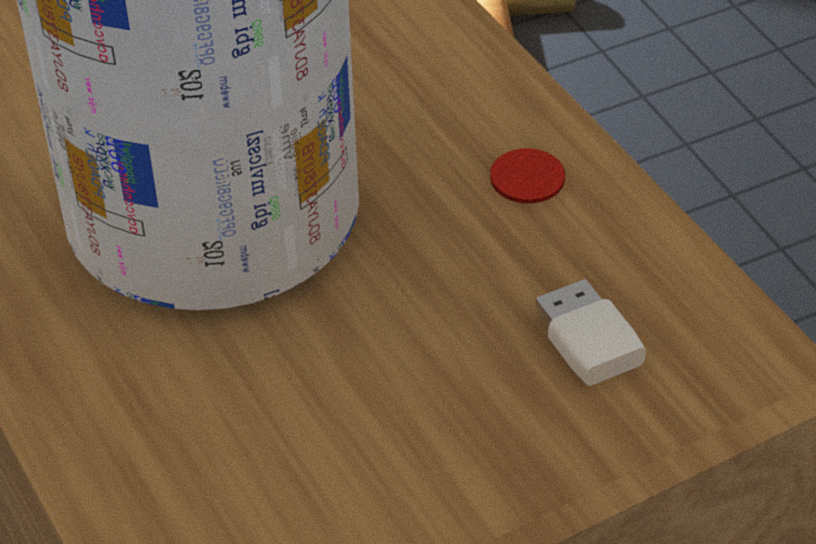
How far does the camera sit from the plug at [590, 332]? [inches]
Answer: 17 inches
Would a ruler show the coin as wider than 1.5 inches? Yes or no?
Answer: no
